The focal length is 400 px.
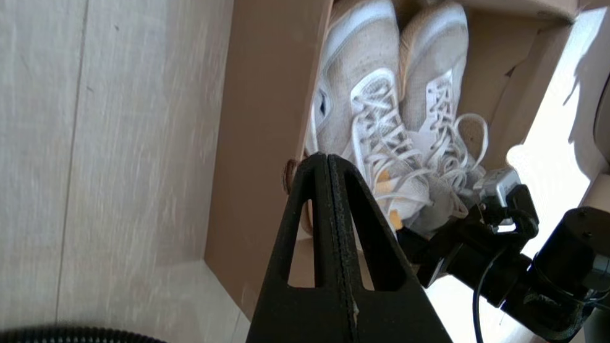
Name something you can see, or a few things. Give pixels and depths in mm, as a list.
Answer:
- box wall (266, 112): 290 mm
- shoes (390, 99): 377 mm

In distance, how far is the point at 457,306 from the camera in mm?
847

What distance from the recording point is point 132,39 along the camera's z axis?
11.36 inches

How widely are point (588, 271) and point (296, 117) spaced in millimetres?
266

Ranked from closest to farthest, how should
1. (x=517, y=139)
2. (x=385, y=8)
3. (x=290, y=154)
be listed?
(x=290, y=154) < (x=385, y=8) < (x=517, y=139)

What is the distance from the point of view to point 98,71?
284 millimetres

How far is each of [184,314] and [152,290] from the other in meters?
0.05

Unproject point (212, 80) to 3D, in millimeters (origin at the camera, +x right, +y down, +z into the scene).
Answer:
(-78, -77, 338)

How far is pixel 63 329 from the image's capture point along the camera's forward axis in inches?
12.97

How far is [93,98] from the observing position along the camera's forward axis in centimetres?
28.8

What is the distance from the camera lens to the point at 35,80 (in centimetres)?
26.3

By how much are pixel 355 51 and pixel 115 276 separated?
289mm

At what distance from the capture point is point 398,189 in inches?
14.76

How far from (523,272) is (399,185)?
0.14 meters

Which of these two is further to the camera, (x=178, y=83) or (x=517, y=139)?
(x=517, y=139)

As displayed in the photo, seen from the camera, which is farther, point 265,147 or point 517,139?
point 517,139

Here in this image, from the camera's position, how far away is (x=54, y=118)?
279 mm

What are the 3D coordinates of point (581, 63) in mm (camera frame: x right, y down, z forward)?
(491, -191, 735)
